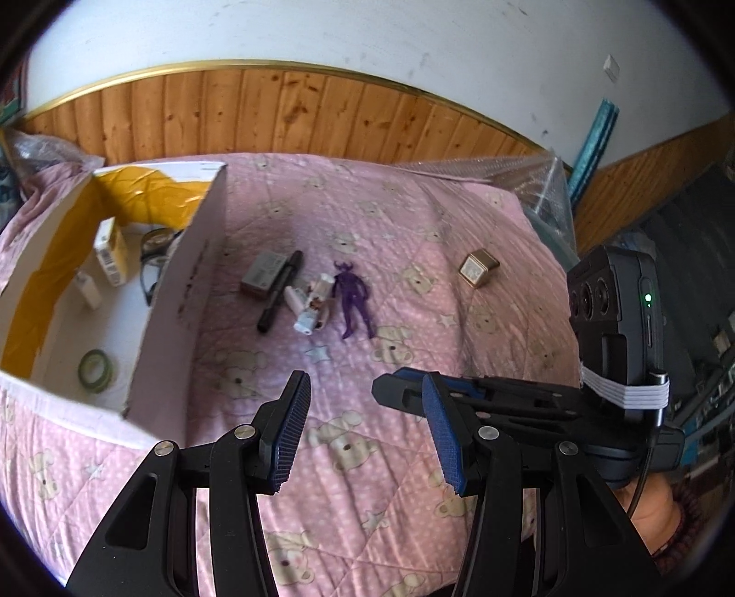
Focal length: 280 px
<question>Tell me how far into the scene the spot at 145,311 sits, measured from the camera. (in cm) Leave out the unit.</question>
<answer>26.3</answer>
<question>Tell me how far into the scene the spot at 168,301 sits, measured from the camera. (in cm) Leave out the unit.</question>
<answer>17.3</answer>
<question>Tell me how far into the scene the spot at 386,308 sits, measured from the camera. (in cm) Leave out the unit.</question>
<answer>37.0</answer>
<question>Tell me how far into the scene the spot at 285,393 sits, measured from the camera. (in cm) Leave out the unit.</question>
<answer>9.9</answer>
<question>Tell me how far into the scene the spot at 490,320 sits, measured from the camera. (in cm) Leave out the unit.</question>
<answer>41.1</answer>
